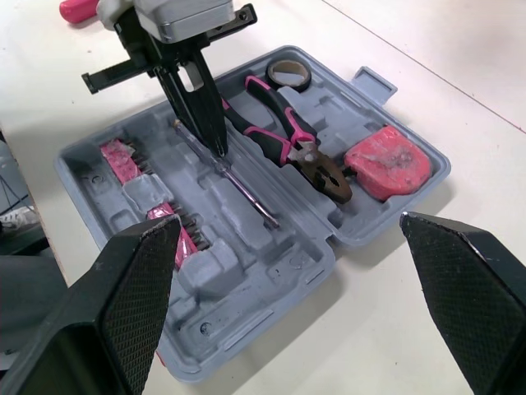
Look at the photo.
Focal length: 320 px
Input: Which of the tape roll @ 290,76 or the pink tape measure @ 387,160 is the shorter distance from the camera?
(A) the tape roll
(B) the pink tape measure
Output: B
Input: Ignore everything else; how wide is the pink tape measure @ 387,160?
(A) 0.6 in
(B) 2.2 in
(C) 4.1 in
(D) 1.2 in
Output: B
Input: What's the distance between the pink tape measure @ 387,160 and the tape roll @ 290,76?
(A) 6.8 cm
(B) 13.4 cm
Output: B
